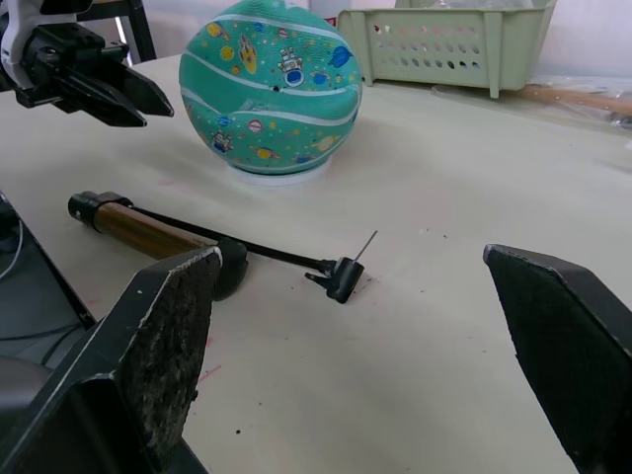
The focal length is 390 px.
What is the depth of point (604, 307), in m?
0.065
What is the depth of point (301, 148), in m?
0.358
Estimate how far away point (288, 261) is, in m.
0.307
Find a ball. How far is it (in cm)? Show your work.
Location: (271, 76)
Edge pixels: (200, 30), (340, 144)
Size in pixels = sqrt((340 - 200)**2 + (144 - 30)**2) = 181 px
Real size ~ 17.0 cm
Depth = focal length * real size / size in pixels = 390 * 17.0 / 181 = 36.6 cm
